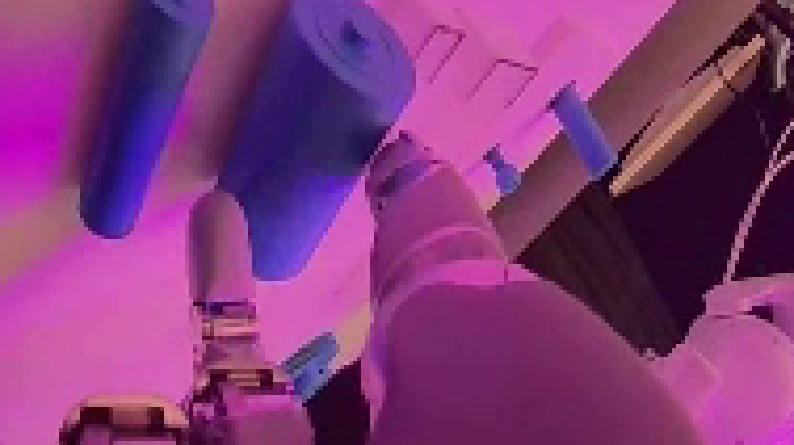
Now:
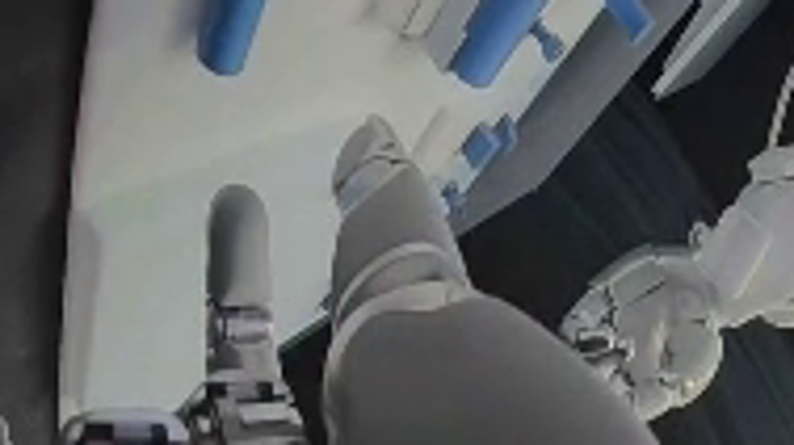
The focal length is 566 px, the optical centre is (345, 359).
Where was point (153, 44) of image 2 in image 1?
[26, 201]
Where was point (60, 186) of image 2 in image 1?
out of view
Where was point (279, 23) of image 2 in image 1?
[187, 164]
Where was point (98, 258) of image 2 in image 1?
out of view
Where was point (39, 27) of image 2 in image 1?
out of view
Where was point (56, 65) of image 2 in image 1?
out of view
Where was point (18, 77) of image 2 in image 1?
out of view
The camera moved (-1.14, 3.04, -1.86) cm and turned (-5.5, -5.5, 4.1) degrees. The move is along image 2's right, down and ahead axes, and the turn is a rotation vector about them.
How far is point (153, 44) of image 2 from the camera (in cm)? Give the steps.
Same point in image 1: (26, 201)
Lens distortion: too large to triangulate
Depth by eye ≈ 13.5 cm
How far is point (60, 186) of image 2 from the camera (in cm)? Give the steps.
Same point in image 1: out of view, so can't triangulate
Depth by eye ≈ 15.3 cm
